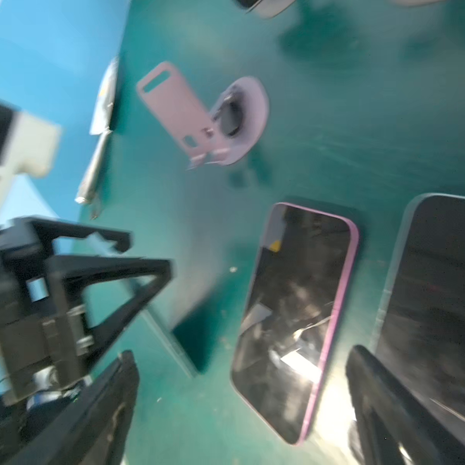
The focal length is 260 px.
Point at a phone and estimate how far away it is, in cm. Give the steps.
Pixel: (310, 239)
Opposite edges: (262, 418), (318, 210)
Size in pixels = sqrt((318 - 262)^2 + (418 - 210)^2) = 215 px
Real size ≈ 15.0 cm
Depth = focal length * real size / size in pixels = 260 * 15.0 / 215 = 18.1 cm
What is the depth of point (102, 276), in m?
0.149
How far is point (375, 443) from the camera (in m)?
0.078
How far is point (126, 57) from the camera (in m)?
0.538
